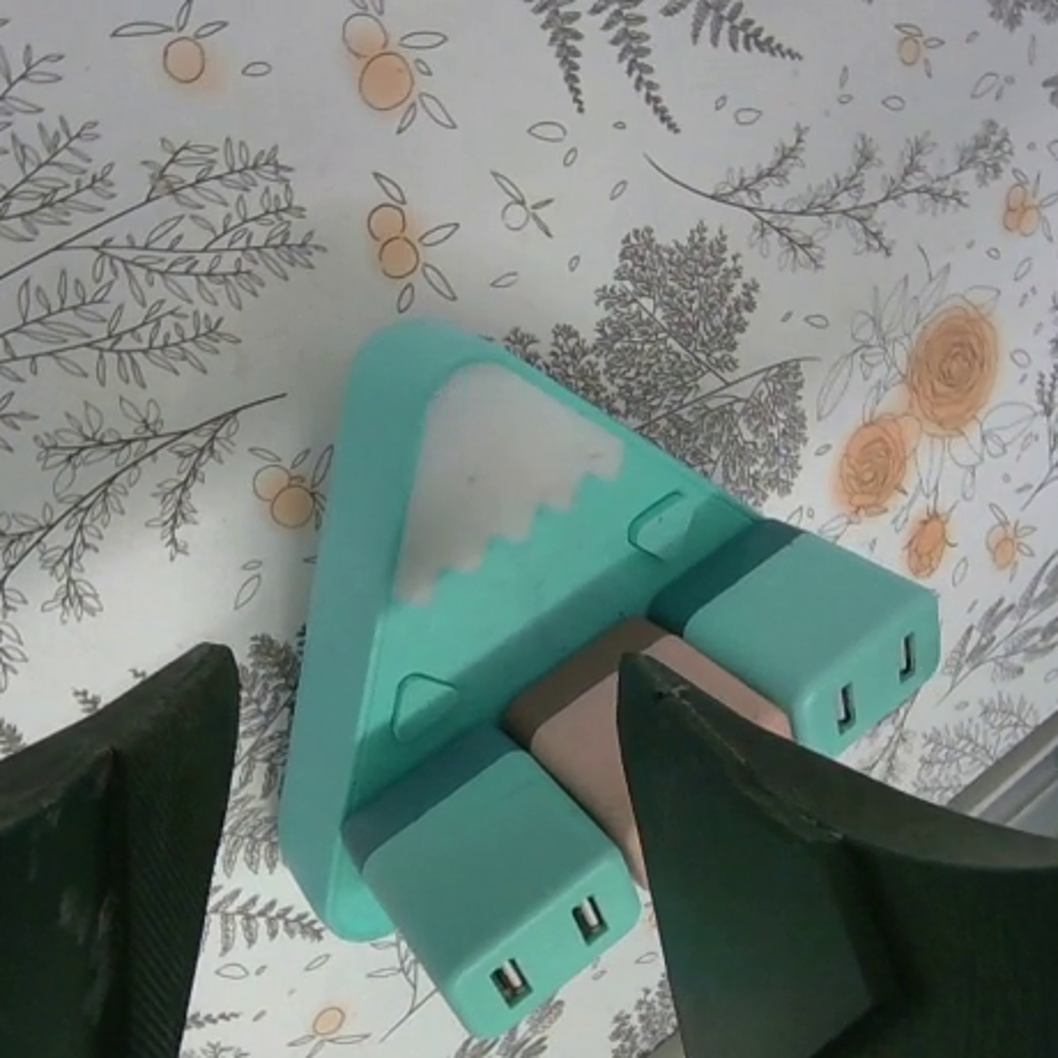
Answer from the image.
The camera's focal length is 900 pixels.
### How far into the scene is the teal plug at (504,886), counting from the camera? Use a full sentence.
The teal plug at (504,886) has a depth from the camera of 15.7cm.

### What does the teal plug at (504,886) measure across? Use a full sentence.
Measured across, the teal plug at (504,886) comes to 3.9cm.

